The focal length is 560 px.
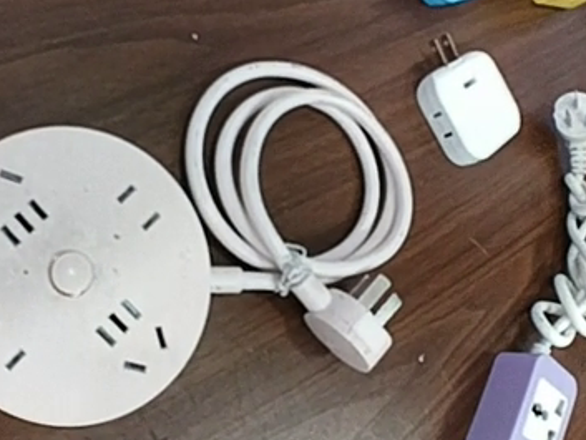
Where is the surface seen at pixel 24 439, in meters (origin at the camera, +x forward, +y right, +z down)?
(0.179, -0.099, 0.081)

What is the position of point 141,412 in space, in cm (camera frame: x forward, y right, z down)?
(20.3, -5.8, 7.5)

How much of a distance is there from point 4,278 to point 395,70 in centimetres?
22.8

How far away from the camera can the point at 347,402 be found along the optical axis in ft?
0.819

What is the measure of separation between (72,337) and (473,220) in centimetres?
22.9

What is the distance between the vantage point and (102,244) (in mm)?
179

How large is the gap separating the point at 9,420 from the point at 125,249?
79 millimetres

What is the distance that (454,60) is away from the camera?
325mm

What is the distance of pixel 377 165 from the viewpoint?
278 millimetres

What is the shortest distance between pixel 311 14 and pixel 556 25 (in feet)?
0.821

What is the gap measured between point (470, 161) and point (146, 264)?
197 mm

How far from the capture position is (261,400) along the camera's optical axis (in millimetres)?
229

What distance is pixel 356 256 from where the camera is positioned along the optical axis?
0.246 meters

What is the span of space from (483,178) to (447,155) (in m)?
0.033

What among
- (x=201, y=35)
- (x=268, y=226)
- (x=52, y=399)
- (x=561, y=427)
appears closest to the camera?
(x=52, y=399)

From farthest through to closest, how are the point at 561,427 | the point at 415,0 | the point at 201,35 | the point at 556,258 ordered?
the point at 556,258 → the point at 415,0 → the point at 561,427 → the point at 201,35

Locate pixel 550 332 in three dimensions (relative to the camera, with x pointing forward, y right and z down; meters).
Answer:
(0.300, 0.151, 0.066)

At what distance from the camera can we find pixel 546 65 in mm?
384

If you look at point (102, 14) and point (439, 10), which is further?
point (439, 10)

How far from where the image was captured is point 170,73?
9.17 inches

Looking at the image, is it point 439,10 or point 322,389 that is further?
point 439,10

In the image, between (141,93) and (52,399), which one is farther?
(141,93)

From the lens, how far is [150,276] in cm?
18.5
